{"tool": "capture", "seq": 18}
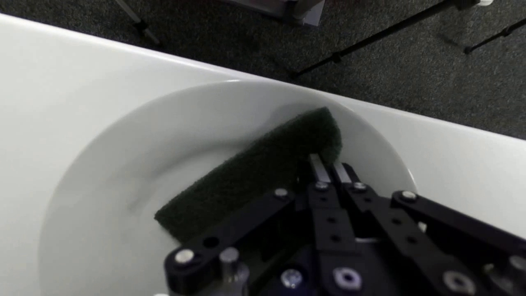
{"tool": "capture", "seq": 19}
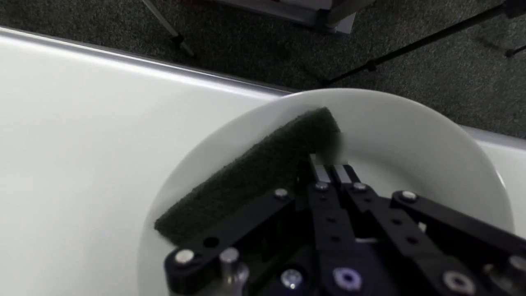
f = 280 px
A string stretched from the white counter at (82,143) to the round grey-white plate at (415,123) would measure 8.0 in.
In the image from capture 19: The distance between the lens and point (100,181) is 7.2 in.
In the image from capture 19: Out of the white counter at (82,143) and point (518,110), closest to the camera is the white counter at (82,143).
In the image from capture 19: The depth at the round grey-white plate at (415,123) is 6.5 in.
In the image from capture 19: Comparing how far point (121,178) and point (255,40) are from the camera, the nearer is point (121,178).
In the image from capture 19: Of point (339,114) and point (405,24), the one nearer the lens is point (339,114).
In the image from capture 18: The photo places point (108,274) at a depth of 7.0 in.
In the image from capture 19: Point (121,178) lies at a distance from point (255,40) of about 35.4 in.
